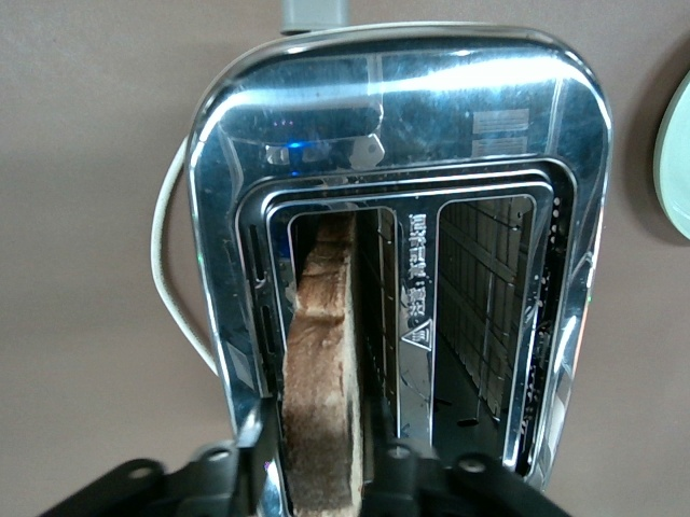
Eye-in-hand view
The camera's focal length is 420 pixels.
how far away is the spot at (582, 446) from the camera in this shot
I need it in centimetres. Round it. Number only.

47

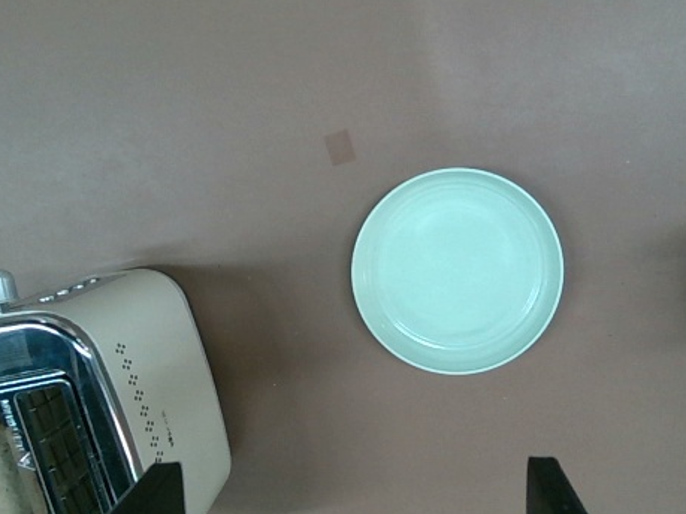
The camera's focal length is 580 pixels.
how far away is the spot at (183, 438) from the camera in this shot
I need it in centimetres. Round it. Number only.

51

